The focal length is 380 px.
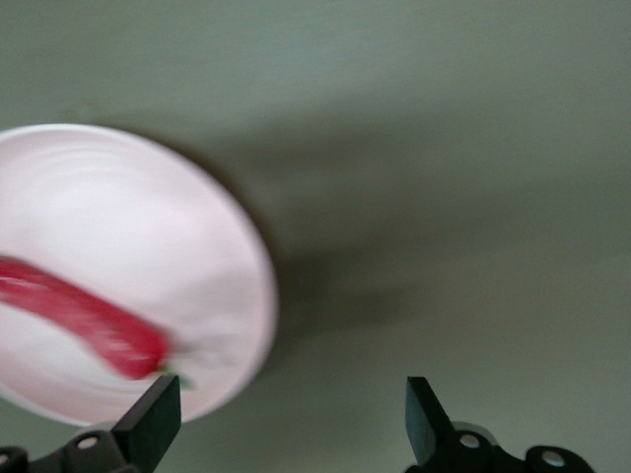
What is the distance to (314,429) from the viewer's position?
0.299m

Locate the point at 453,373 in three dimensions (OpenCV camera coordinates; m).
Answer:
(0.100, 0.100, 0.284)

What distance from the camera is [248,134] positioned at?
0.730 feet

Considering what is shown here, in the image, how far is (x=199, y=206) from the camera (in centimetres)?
22.7

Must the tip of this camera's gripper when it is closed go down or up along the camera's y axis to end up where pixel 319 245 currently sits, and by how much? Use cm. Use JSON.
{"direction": "up", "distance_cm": 5.9}

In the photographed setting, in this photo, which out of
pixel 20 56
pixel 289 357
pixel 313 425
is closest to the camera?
pixel 20 56

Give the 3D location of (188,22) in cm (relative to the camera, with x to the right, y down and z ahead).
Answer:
(-6.9, -11.7, 20.2)

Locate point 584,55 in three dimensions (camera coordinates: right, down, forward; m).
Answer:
(0.148, -0.104, 0.212)

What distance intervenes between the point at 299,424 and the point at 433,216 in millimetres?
189

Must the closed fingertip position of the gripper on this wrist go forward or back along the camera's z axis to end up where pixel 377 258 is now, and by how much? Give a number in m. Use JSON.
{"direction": "forward", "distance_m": 0.087}

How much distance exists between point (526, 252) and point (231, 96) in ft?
0.692

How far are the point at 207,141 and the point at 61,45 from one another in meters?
0.089

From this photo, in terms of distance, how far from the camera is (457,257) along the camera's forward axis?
252 mm

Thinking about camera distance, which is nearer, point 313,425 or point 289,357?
point 289,357

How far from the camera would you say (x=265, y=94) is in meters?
0.215

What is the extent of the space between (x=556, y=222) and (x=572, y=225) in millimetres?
11

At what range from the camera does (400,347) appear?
10.82 inches

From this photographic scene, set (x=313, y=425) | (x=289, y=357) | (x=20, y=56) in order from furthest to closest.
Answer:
(x=313, y=425)
(x=289, y=357)
(x=20, y=56)

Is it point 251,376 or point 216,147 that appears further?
point 251,376

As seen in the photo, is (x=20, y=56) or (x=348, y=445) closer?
(x=20, y=56)

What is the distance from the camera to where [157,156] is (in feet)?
0.701

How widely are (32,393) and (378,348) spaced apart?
23.8 centimetres

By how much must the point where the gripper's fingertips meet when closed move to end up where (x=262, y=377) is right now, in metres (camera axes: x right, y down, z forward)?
(-0.031, 0.039, 0.117)

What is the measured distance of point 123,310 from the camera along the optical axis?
0.253m

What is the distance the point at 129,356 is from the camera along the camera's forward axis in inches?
10.17

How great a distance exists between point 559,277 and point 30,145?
1.106 ft

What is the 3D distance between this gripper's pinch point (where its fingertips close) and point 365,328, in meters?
0.113
